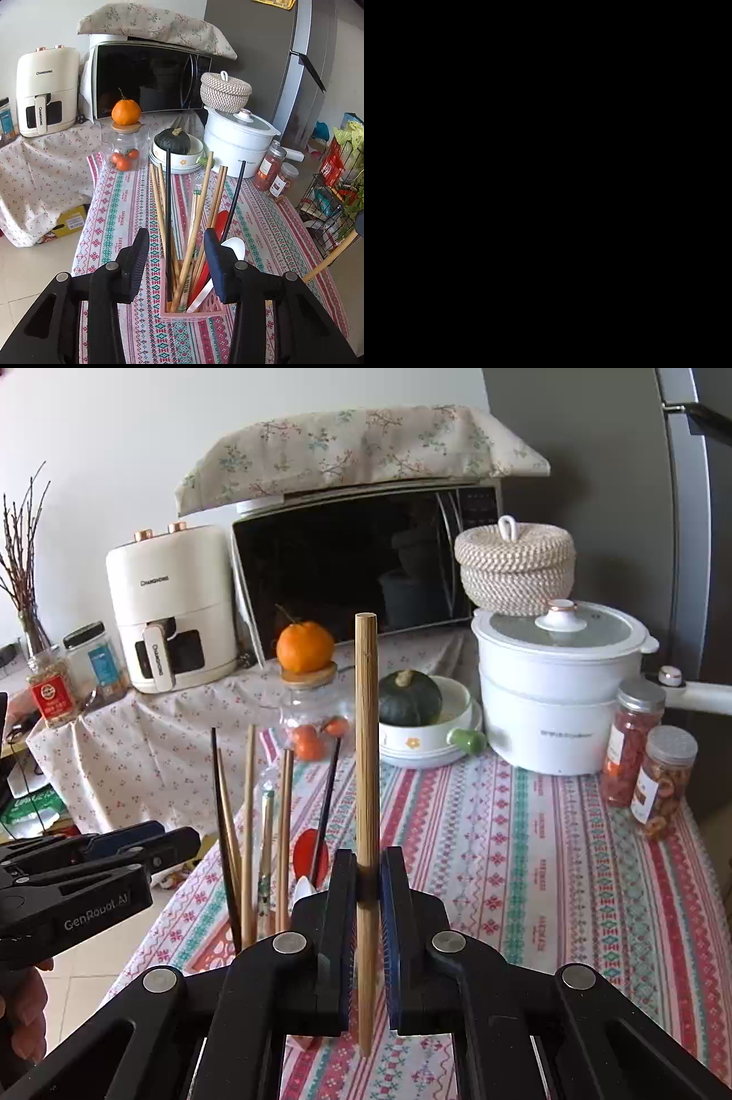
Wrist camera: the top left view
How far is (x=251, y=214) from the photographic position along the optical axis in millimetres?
432

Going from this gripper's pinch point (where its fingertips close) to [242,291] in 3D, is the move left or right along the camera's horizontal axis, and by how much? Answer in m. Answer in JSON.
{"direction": "right", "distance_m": 0.029}

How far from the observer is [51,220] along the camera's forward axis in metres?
0.47

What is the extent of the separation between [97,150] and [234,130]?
47.2 cm

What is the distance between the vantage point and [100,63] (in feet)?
1.20

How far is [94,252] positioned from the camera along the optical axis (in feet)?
0.92

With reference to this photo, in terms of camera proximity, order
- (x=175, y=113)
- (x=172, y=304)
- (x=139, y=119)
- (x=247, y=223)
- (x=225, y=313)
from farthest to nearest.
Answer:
(x=175, y=113) → (x=139, y=119) → (x=247, y=223) → (x=172, y=304) → (x=225, y=313)

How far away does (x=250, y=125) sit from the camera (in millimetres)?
472

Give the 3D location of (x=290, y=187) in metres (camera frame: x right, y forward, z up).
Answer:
(0.328, 0.447, -0.013)

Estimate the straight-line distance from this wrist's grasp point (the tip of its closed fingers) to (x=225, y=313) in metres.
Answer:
0.13

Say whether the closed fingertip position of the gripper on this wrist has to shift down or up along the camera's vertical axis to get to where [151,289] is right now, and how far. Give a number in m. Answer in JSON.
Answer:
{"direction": "down", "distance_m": 0.143}

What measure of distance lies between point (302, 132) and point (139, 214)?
3.521 feet

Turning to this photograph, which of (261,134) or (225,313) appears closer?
(225,313)

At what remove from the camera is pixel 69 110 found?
45.5 cm

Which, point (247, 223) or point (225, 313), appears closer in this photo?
point (225, 313)

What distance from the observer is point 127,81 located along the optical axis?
1.511ft

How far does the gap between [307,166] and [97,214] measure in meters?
2.13

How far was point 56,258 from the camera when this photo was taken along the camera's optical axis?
503mm

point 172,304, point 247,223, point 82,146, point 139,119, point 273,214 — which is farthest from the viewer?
point 139,119

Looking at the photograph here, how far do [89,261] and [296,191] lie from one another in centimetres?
136.2

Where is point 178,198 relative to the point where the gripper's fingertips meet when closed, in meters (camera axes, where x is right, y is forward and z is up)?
(-0.005, 0.307, -0.002)

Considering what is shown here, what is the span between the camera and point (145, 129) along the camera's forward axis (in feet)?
1.65

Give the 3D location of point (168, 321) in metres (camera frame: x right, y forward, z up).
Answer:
(-0.021, 0.207, -0.223)

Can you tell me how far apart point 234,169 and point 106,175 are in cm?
38.0

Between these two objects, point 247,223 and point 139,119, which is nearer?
point 247,223

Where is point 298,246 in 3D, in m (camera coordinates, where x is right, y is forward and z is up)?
(0.310, 0.355, -0.167)

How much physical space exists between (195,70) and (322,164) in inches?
23.83
